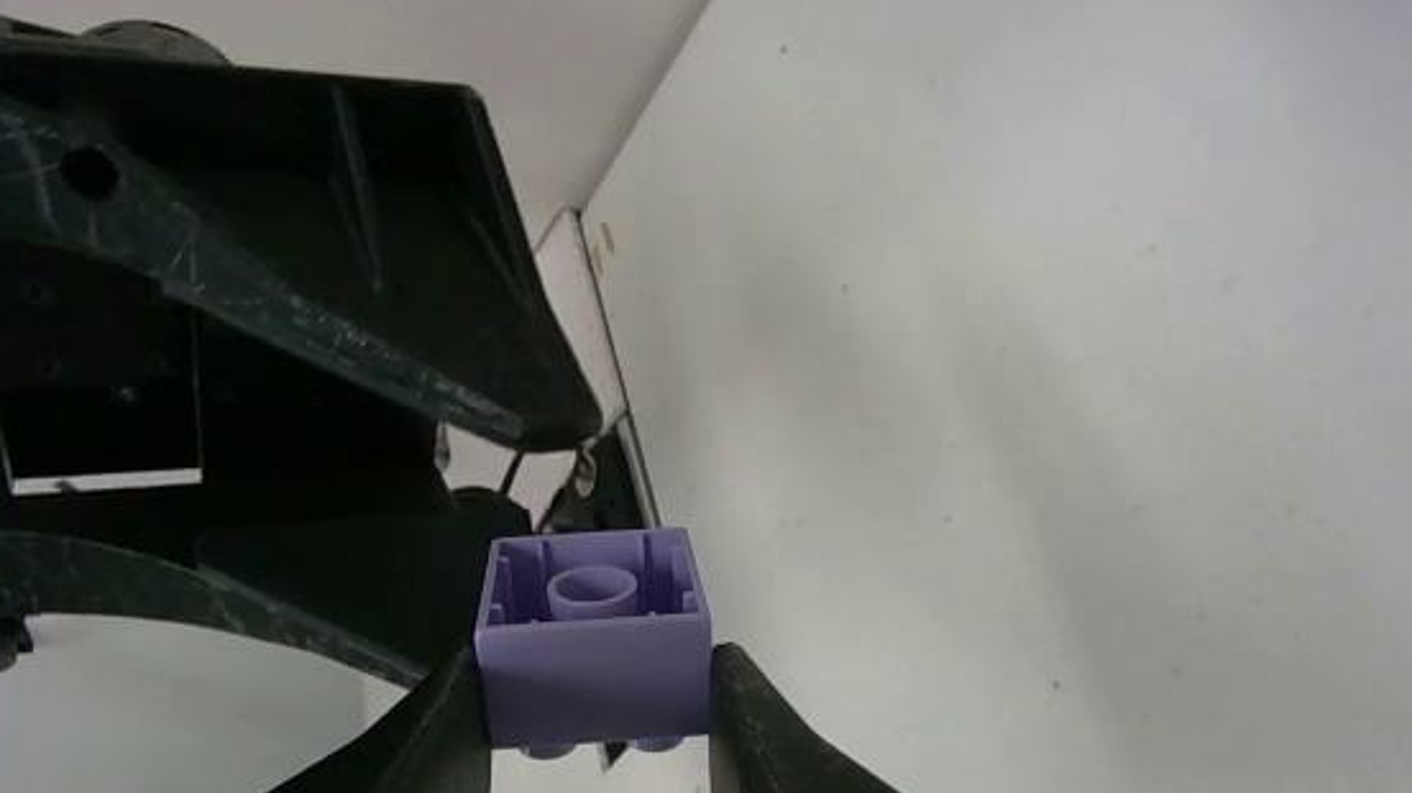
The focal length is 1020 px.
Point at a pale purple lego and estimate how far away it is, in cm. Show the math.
Position in the image: (592, 630)
Edge pixels: (476, 648), (709, 637)
Size in pixels = sqrt((709 - 476)**2 + (648 - 637)**2) = 233 px
Real size ~ 3.2 cm
Distance = focal length * real size / size in pixels = 1020 * 3.2 / 233 = 14.0 cm
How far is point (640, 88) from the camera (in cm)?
67.9
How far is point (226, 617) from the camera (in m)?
0.19
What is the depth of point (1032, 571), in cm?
39.2
